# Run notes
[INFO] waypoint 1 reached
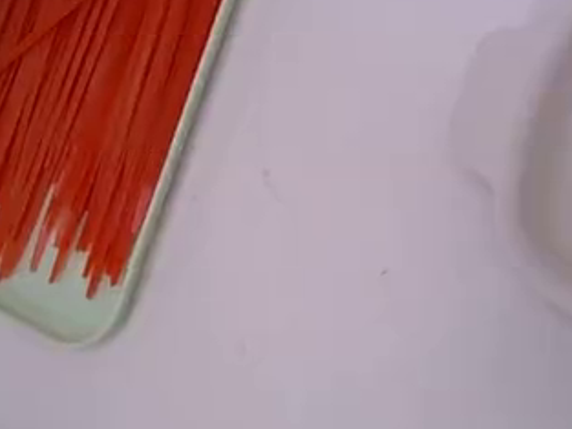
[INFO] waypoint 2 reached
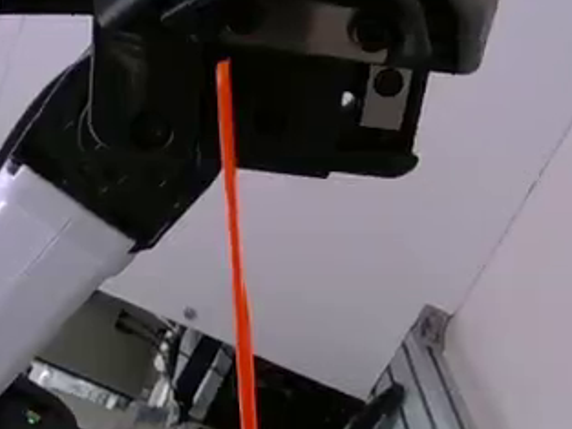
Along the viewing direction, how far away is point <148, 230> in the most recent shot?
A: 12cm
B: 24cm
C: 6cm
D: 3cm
B
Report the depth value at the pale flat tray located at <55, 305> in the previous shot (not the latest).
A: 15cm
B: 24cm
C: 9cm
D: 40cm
D
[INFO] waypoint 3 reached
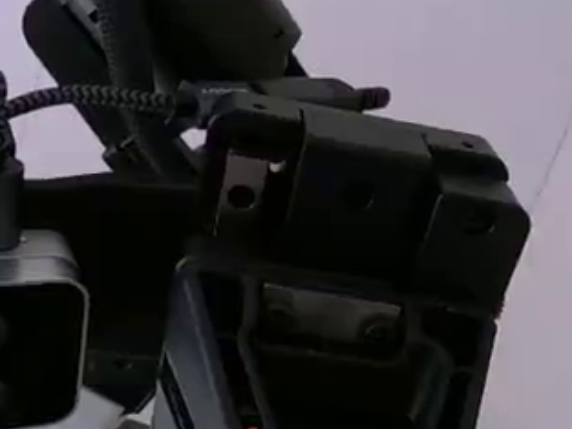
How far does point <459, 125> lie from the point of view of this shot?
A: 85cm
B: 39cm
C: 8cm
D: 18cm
A
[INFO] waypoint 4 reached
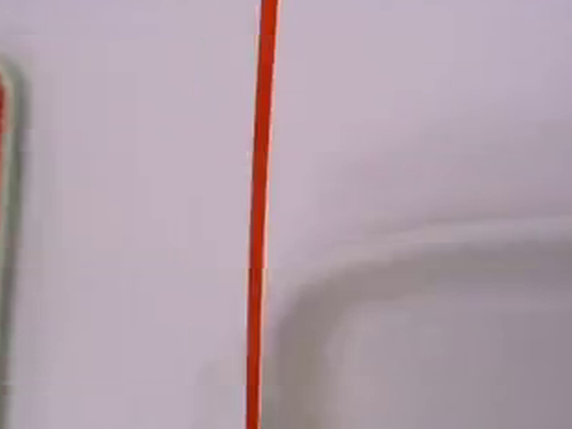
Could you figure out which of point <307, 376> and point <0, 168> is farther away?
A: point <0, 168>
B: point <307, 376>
A
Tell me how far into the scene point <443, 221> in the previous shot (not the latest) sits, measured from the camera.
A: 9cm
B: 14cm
B
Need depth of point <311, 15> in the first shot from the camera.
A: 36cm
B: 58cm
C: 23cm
A
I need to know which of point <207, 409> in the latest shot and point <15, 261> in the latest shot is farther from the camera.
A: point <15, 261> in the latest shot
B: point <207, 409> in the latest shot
A
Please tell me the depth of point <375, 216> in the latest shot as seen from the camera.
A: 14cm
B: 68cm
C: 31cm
C
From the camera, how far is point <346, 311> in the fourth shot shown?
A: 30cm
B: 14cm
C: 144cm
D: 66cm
A
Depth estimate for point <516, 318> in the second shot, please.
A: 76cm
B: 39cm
A
